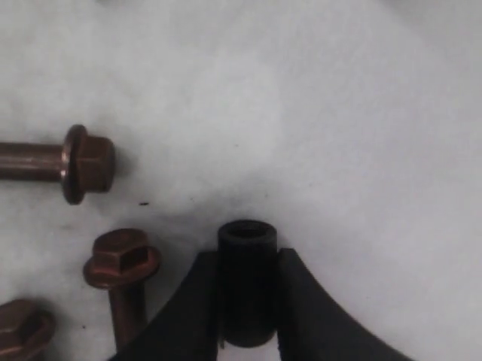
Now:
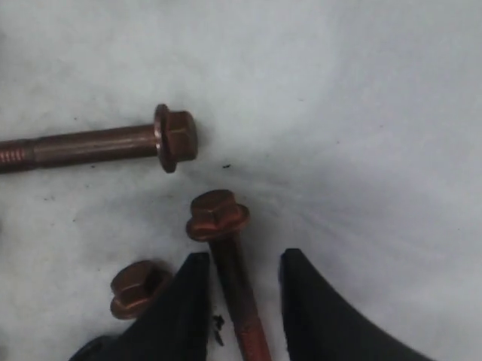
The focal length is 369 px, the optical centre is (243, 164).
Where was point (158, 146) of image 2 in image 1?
[63, 173]
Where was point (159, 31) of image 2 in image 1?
[91, 44]
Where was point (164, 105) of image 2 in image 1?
[82, 127]
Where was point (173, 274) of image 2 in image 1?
[58, 317]
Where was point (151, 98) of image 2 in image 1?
[67, 115]
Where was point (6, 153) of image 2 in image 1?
out of view
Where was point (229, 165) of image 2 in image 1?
[147, 203]
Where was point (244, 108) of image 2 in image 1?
[174, 144]
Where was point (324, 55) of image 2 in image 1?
[266, 105]
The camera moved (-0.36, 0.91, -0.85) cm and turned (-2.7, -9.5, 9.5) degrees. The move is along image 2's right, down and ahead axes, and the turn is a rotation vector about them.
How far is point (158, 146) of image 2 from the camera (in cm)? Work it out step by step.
Same point in image 1: (63, 173)
Lens distortion: small
With the camera's turn undone = (63, 173) rotated by (2.7, 9.5, -9.5) degrees = (136, 178)
Disparity in y = 178 - 146 = 32 px
Pixels from centre = 178 - 164 = 14 px
Depth = (focal length * move down - pixels from centre * move ahead) / disparity = (369 * 0.91 - 14 * (-0.85)) / 32 = (335.79 - (-11.9)) / 32 = 347.69 / 32 = 10.9 cm
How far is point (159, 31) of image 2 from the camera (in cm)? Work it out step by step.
Same point in image 1: (91, 44)
Lens distortion: small
With the camera's turn undone = (91, 44) rotated by (2.7, 9.5, -9.5) degrees = (139, 53)
Disparity in y = 53 - 31 = 22 px
Pixels from centre = 53 - 164 = -111 px
Depth = (focal length * move down - pixels from centre * move ahead) / disparity = (369 * 0.91 - (-111) * (-0.85)) / 22 = (335.79 - 94.35) / 22 = 241.44 / 22 = 11.0 cm
